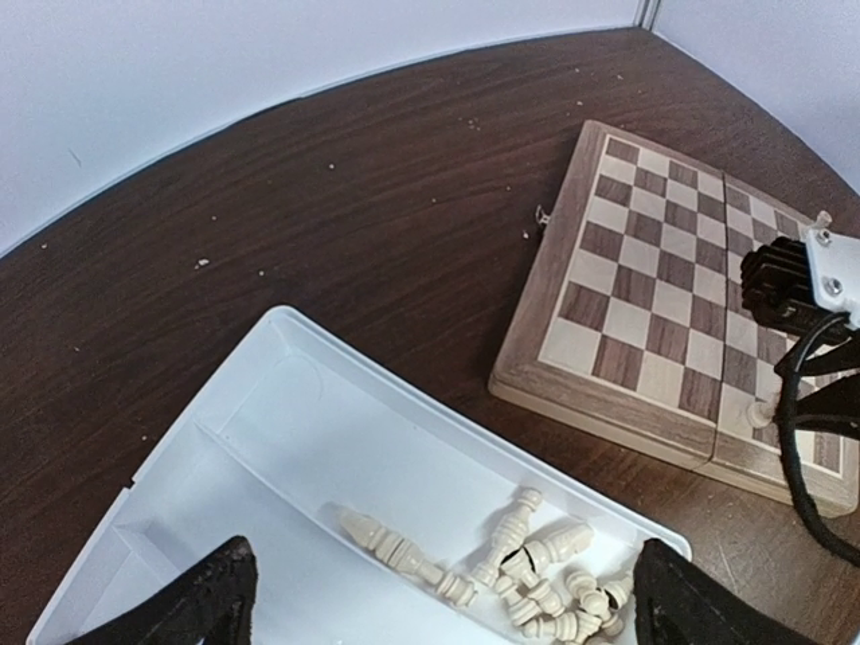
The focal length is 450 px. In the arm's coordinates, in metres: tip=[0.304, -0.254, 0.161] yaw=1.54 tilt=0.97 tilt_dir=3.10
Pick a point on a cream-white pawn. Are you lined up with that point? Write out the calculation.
Cream-white pawn: at (393, 550)
Where the gripper would land if it went straight down: (439, 577)
Offset right in the picture ~ -0.024 m
Offset up in the picture ~ 0.014 m
Picture right, in the arm's axes = (cos(yaw), sin(yaw)) = (cos(1.54), sin(1.54)) = (0.031, 1.000)
Picture up, in the arm's axes = (-sin(yaw), cos(yaw)) = (-1.000, 0.031)
Move = offset right * picture right + offset up * picture up = -0.024 * (0.031, 1.000) + 0.014 * (-1.000, 0.031) = (-0.015, -0.024) m
Target = tip + move = (0.304, -0.254) + (-0.015, -0.024) = (0.289, -0.278) m
Length of the move = sqrt((-0.015)**2 + (-0.024)**2) = 0.028 m
Lined up (within 0.02 m)? 0.028 >= 0.02, so no
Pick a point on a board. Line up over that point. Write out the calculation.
Board: at (632, 346)
Where the gripper would land if it went straight down: (439, 577)
Offset right in the picture ~ 0.118 m
Offset up in the picture ~ 0.131 m
Picture right, in the arm's axes = (cos(yaw), sin(yaw)) = (cos(1.54), sin(1.54)) = (0.031, 1.000)
Picture up, in the arm's axes = (-sin(yaw), cos(yaw)) = (-1.000, 0.031)
Move = offset right * picture right + offset up * picture up = 0.118 * (0.031, 1.000) + 0.131 * (-1.000, 0.031) = (-0.127, 0.122) m
Target = tip + move = (0.304, -0.254) + (-0.127, 0.122) = (0.177, -0.132) m
Length of the move = sqrt((-0.127)**2 + 0.122**2) = 0.176 m
Lined up already (within 0.02 m)? 0.176 >= 0.02, so no
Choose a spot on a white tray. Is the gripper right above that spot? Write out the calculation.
White tray: at (300, 429)
Where the gripper would land if it went straight down: (439, 577)
Offset right in the picture ~ -0.084 m
Offset up in the picture ~ 0.081 m
Picture right, in the arm's axes = (cos(yaw), sin(yaw)) = (cos(1.54), sin(1.54)) = (0.031, 1.000)
Picture up, in the arm's axes = (-sin(yaw), cos(yaw)) = (-1.000, 0.031)
Move = offset right * picture right + offset up * picture up = -0.084 * (0.031, 1.000) + 0.081 * (-1.000, 0.031) = (-0.084, -0.081) m
Target = tip + move = (0.304, -0.254) + (-0.084, -0.081) = (0.220, -0.335) m
Length of the move = sqrt((-0.084)**2 + (-0.081)**2) = 0.117 m
Lined up (within 0.02 m)? 0.117 >= 0.02, so no
